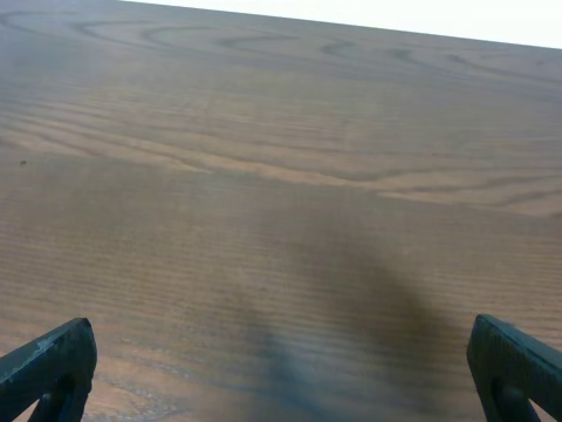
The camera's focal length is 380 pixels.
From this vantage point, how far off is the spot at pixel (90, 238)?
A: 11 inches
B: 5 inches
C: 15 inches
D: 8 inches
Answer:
A
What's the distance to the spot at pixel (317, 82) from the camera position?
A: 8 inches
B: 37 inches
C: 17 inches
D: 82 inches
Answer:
C
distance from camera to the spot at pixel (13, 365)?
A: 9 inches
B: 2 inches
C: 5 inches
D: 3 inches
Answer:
D
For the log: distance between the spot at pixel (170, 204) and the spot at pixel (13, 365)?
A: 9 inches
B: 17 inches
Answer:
A
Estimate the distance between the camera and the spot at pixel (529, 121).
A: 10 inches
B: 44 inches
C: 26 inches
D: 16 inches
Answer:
D
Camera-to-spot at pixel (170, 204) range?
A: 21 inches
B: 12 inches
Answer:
B
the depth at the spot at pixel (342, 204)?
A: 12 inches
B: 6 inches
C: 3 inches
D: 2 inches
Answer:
A
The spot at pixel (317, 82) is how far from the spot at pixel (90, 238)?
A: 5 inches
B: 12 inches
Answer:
B
